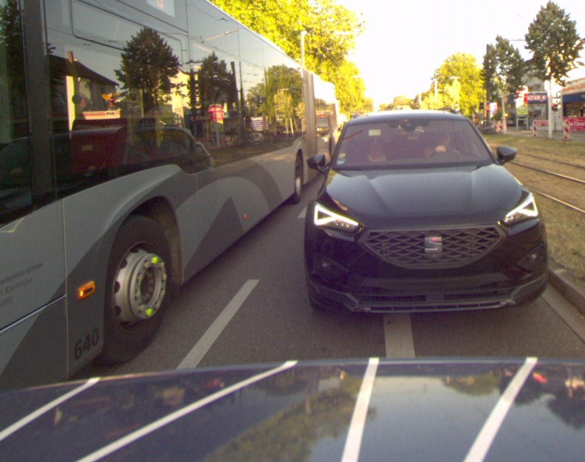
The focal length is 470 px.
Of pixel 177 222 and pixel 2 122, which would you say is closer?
pixel 2 122

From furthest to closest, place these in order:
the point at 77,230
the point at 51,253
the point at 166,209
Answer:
the point at 166,209 → the point at 77,230 → the point at 51,253

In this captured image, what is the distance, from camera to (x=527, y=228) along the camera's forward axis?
3.18 m

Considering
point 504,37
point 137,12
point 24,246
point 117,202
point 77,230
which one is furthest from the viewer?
point 504,37

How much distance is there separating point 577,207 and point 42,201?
8030 millimetres

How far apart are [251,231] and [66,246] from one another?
11.1 ft

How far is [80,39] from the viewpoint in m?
2.70

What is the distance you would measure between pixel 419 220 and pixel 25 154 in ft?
7.75

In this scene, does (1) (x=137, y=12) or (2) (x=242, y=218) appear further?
(2) (x=242, y=218)

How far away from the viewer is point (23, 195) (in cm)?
241

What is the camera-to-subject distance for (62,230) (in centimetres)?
273

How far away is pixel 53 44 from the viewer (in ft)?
8.38

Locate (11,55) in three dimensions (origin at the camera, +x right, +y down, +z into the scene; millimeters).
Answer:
(-1245, -808, 2243)

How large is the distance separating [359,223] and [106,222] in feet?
5.16

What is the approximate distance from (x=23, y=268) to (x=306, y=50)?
48.1 m

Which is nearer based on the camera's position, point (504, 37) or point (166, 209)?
point (166, 209)

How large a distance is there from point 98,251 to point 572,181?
11065mm

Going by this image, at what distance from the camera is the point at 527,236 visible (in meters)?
3.14

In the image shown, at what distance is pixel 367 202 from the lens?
368cm

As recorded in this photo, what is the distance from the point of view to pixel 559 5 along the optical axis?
2261cm

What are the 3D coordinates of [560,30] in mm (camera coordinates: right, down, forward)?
(14890, -10804, 22075)

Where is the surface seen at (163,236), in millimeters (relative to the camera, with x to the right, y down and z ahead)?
(-917, 1, 3833)

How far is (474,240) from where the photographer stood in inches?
117
